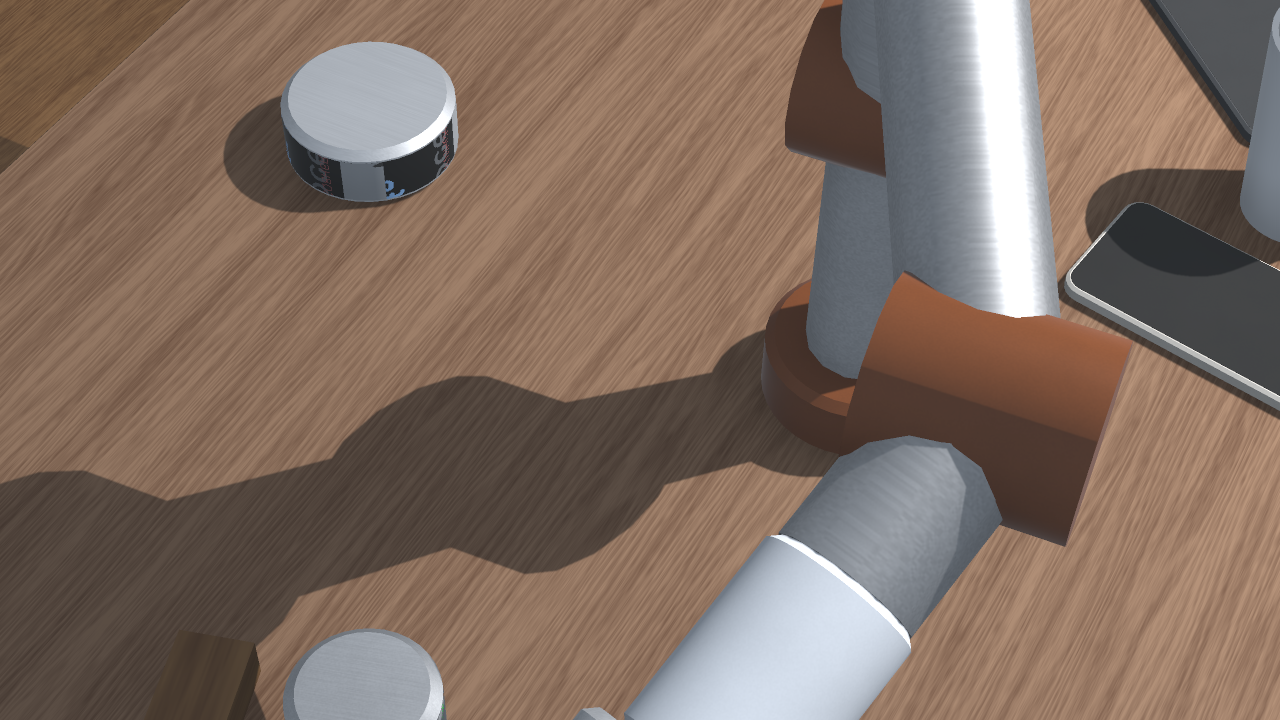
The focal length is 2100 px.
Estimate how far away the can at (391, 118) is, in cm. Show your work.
Actual size: about 8.3 cm
Edge pixels: (283, 129), (456, 113)
Size in pixels = sqrt((456 - 283)^2 + (129 - 113)^2) = 174 px
Distance from the camera = focal length * actual size / size in pixels = 2100 * 8.3 / 174 = 100.2 cm
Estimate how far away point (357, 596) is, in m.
0.876
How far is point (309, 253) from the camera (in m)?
1.001
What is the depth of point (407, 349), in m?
0.963
